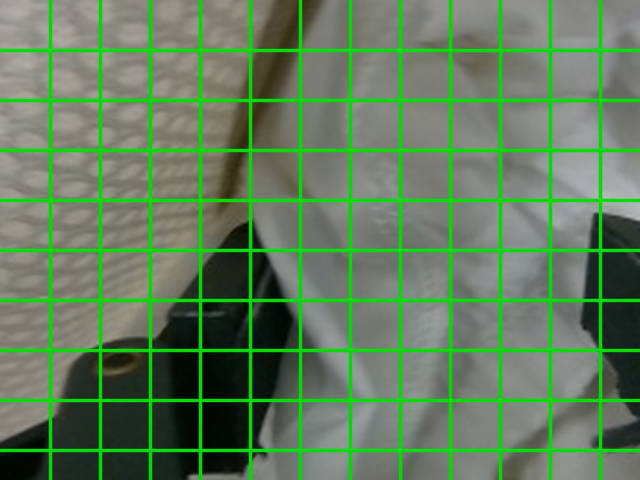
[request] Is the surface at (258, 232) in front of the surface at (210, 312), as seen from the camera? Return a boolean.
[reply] False
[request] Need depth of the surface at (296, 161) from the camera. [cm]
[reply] The range from the camera to the surface at (296, 161) is 9.1 cm.
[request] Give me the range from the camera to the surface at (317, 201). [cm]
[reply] From where the picture was taken, the surface at (317, 201) is about 9.0 cm away.
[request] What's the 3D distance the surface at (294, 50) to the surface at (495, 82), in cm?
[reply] From the surface at (294, 50) to the surface at (495, 82) it is 3.3 cm.
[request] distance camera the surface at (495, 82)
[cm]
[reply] The distance between the lens and the surface at (495, 82) is 8.9 cm.
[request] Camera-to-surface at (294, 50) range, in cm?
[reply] The scene depth at the surface at (294, 50) is 9.1 cm.
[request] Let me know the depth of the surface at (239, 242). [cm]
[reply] Seen from the camera, the surface at (239, 242) lies at a depth of 9.6 cm.
